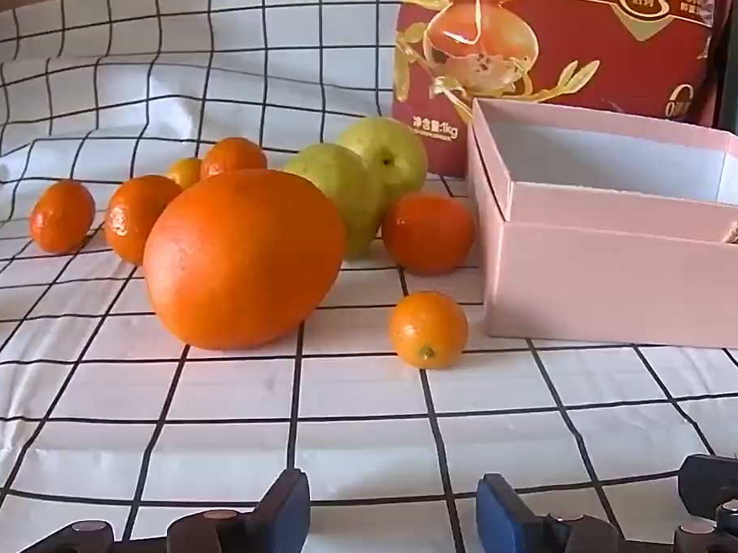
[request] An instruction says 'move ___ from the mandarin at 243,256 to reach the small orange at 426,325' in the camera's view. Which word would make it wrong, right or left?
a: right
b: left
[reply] b
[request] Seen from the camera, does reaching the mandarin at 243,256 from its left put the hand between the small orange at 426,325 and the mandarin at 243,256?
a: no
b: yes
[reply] a
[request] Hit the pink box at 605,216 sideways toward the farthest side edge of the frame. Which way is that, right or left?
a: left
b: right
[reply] a
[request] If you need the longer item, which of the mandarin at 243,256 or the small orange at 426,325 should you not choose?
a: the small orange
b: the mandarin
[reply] a
